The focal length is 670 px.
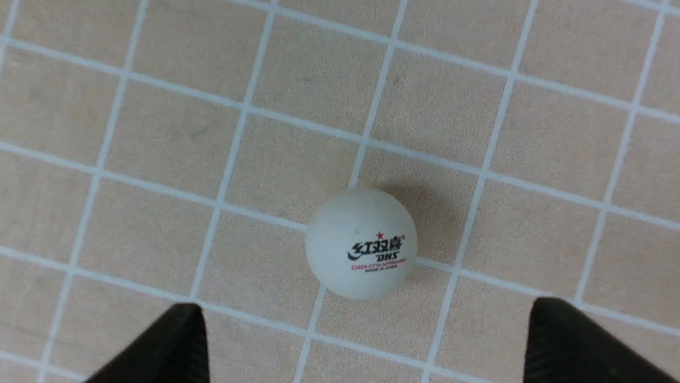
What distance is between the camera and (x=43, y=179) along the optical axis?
0.257 metres

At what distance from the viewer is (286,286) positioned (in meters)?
0.259

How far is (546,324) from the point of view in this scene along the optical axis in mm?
105

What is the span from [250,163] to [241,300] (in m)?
0.053

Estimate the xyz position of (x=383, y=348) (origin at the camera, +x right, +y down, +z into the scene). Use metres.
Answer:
(0.017, 0.061, 0.260)

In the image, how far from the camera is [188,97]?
0.836ft

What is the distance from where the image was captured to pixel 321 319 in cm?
25.9

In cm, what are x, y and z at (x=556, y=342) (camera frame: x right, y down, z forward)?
(3.3, 2.3, 10.2)

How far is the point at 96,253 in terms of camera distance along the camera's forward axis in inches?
10.19

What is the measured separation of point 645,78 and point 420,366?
0.139 m

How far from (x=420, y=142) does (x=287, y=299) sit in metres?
0.079

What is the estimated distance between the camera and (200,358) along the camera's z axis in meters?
0.111

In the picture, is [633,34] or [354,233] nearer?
[354,233]

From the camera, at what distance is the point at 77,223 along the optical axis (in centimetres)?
25.8

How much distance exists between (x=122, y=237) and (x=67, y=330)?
4.2 cm

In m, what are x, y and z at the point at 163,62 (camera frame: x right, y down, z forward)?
(-0.067, -0.049, 0.254)

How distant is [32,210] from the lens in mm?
258

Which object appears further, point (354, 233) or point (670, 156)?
point (670, 156)

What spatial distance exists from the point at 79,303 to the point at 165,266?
1.41 inches

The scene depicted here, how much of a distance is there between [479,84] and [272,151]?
83 millimetres
